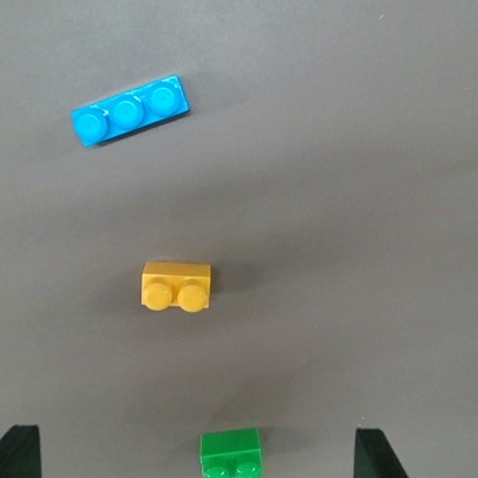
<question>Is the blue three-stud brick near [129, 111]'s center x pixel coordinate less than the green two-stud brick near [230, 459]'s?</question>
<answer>Yes.</answer>
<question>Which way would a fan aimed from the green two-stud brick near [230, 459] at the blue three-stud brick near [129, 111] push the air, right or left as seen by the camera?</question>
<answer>Left.</answer>
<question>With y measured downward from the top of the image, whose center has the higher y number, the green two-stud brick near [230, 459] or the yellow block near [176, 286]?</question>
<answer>The green two-stud brick.</answer>
